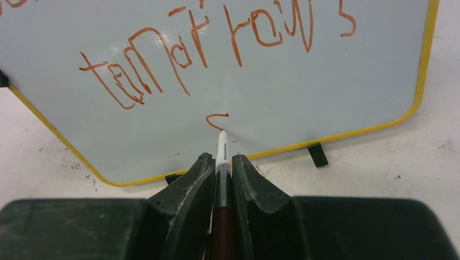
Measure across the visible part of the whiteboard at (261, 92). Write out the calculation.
True size ≈ 36.6 cm
Edge pixels: (15, 92), (421, 92)
Apparent size = 421 − 15 = 406 px
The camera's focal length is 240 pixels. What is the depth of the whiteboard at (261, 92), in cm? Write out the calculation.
Distance from the camera = focal length × true size / apparent size = 240 × 36.6 / 406 = 21.6 cm
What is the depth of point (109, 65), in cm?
19.8
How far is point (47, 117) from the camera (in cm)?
23.2
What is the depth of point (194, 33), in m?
0.179
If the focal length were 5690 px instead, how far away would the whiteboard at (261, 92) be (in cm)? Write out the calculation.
Distance from the camera = focal length × true size / apparent size = 5690 × 36.6 / 406 = 512.9 cm
